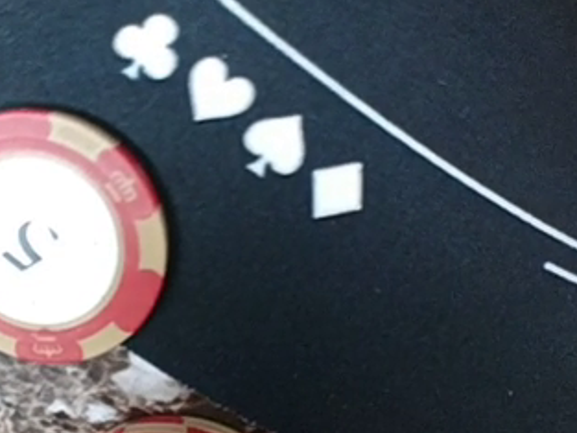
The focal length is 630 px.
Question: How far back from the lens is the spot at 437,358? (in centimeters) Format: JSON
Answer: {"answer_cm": 9.7}

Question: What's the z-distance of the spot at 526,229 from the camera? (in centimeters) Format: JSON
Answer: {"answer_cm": 9.1}

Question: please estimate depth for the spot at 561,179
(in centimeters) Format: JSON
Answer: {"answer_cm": 8.9}

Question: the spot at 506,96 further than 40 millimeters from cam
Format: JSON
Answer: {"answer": true}

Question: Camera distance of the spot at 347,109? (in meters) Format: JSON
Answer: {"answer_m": 0.085}

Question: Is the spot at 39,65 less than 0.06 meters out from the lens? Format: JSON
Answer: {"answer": false}

